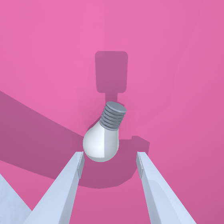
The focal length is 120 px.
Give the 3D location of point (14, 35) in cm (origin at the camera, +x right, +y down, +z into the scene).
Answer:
(-10.0, -7.9, 12.8)

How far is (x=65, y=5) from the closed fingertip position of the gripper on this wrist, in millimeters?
165

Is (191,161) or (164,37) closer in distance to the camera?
(164,37)

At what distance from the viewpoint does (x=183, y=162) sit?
8.84 inches

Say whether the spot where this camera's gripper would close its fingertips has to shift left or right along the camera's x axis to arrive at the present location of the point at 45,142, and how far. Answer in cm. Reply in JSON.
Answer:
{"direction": "left", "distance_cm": 9.8}

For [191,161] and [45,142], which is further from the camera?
[191,161]

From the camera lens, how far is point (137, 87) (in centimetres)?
16.0

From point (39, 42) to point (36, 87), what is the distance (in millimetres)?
50

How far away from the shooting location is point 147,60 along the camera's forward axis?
5.78 inches

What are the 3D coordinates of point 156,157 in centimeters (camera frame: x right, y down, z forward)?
(7.7, 7.7, 21.4)

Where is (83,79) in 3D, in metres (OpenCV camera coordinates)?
(-0.034, -0.040, 0.151)

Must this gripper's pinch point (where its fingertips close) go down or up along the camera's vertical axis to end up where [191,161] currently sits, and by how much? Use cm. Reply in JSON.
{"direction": "down", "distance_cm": 3.6}

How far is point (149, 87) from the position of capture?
16.1cm

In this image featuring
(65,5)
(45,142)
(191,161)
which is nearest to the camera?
(65,5)

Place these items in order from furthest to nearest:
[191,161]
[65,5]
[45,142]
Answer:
1. [191,161]
2. [45,142]
3. [65,5]

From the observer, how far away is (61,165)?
0.21 meters

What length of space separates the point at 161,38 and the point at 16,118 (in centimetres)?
20.5

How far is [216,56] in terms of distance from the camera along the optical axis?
15.0cm

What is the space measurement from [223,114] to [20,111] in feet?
0.95

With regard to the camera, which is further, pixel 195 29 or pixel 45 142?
pixel 45 142

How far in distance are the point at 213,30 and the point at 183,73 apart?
52 millimetres

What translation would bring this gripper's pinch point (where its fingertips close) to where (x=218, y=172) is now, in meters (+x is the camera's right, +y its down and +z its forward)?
(0.210, 0.064, 0.093)

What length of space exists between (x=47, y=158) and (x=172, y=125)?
0.20m

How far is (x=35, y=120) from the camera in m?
0.17

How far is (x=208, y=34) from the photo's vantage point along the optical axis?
140 millimetres

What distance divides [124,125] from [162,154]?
0.301 feet

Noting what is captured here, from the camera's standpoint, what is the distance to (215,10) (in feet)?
0.43
